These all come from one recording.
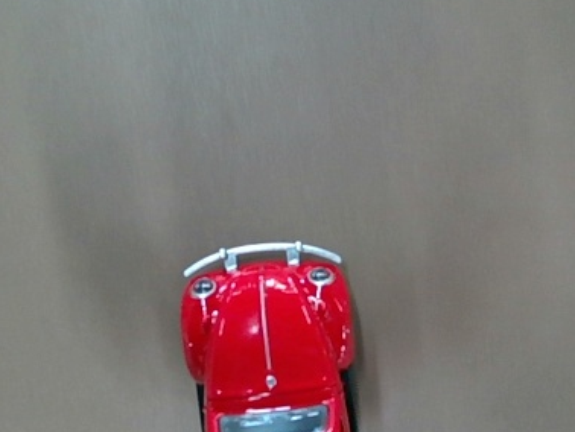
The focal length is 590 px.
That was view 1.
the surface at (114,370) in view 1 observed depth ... 0.172 m
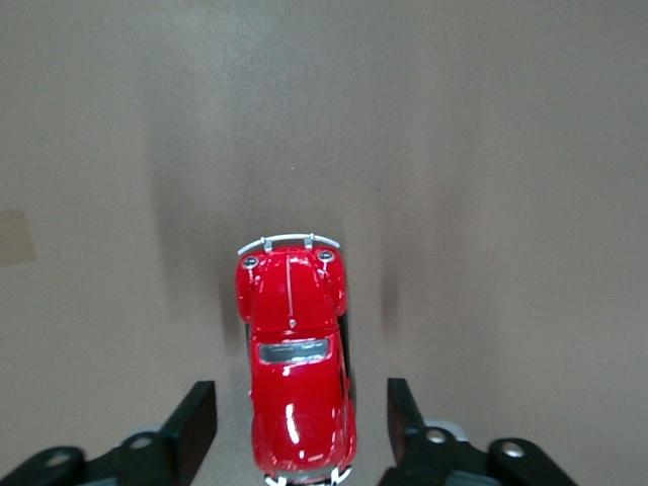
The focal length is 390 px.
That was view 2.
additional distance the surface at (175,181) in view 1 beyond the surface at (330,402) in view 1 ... 0.039 m
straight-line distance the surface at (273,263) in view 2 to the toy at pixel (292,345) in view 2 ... 0.030 m
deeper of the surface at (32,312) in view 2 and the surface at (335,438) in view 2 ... the surface at (32,312) in view 2
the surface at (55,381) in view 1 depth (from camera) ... 0.172 m
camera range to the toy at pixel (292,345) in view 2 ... 0.139 m
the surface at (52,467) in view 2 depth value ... 0.099 m
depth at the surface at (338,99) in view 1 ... 0.169 m
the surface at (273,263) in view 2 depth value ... 0.144 m
